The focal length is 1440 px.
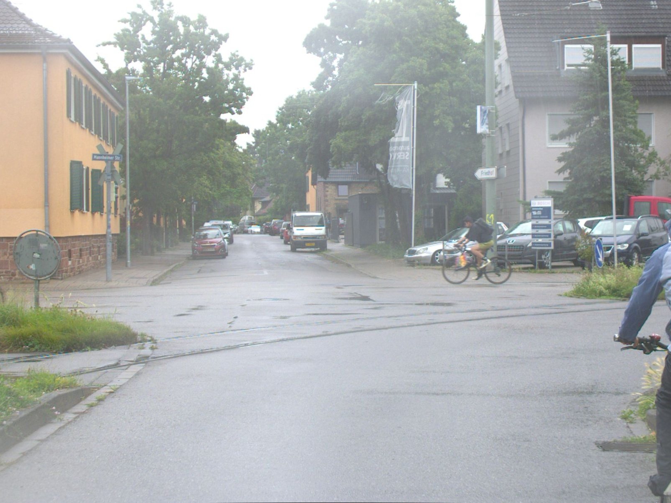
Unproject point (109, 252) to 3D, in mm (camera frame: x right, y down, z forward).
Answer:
(-8078, 46, 51229)

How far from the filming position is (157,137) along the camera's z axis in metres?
67.0

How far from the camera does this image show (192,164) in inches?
2605

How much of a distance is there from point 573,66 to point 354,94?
381 inches

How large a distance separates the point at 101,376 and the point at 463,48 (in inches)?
1810

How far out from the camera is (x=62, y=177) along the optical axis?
4120 centimetres

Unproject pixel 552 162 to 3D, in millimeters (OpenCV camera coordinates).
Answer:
(9357, -3820, 61946)

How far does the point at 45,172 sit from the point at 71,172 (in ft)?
2.47

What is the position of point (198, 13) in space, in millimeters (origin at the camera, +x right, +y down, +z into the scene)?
(-6173, -10694, 64844)

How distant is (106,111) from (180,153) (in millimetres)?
17250

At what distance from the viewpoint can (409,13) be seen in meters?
58.5

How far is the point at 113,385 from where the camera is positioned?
13515 millimetres

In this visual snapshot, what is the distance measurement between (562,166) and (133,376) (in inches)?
1944

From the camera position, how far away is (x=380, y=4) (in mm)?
64418

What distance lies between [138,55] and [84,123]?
905 inches

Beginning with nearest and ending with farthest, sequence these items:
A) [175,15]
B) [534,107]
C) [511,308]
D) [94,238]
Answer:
[511,308] → [94,238] → [534,107] → [175,15]

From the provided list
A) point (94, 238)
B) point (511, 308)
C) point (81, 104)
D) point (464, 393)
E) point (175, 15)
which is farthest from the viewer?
point (175, 15)

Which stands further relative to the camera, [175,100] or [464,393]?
[175,100]

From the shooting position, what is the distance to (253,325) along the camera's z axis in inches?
839

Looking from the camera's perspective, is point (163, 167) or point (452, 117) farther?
point (163, 167)

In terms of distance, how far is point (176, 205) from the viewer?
7323 cm

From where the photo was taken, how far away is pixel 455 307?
2543 centimetres

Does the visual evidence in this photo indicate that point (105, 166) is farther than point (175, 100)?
No
